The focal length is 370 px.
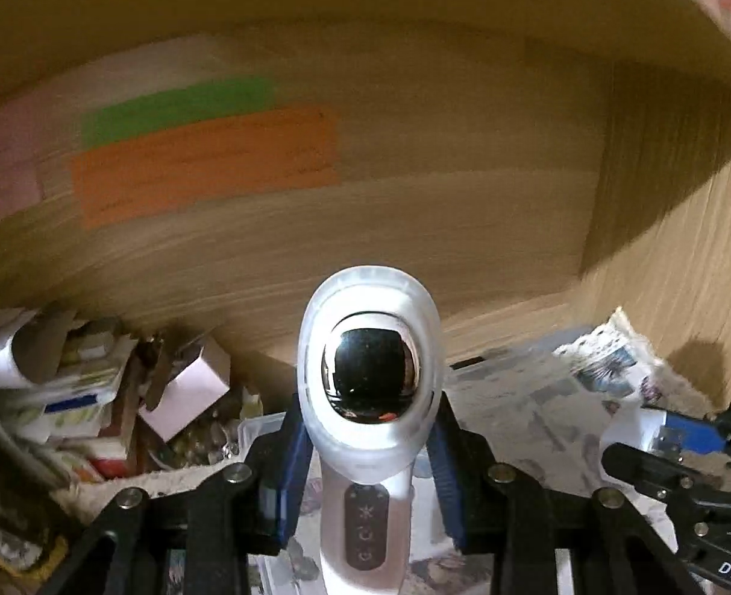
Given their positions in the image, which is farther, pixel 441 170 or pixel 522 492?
pixel 441 170

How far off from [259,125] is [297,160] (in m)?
0.039

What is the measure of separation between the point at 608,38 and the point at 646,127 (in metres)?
0.148

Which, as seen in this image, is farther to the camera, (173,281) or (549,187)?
(549,187)

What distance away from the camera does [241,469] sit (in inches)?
3.04

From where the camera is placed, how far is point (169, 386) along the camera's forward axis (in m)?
0.233

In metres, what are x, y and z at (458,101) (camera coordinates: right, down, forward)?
(0.077, -0.164, 0.274)

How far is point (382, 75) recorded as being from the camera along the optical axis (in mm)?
245

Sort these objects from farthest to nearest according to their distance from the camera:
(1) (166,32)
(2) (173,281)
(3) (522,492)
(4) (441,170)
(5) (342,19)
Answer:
1. (4) (441,170)
2. (2) (173,281)
3. (5) (342,19)
4. (1) (166,32)
5. (3) (522,492)

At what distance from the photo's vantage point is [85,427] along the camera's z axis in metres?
0.169

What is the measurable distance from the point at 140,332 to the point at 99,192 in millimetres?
125

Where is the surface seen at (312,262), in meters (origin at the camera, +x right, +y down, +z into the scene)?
(-0.044, -0.029, 0.306)

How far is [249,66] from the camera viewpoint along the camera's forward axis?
21.2cm

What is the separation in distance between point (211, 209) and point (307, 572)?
272 mm

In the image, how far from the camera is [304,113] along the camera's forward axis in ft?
0.800

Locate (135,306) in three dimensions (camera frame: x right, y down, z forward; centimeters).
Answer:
(-19.1, 0.6, 26.6)

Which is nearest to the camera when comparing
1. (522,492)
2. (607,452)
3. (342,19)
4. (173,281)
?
(522,492)

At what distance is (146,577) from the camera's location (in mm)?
45

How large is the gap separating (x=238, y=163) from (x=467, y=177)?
0.644ft

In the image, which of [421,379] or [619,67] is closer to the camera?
[421,379]

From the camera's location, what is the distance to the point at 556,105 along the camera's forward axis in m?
0.300

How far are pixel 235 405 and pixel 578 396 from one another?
0.332 meters

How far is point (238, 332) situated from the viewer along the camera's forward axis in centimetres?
31.4
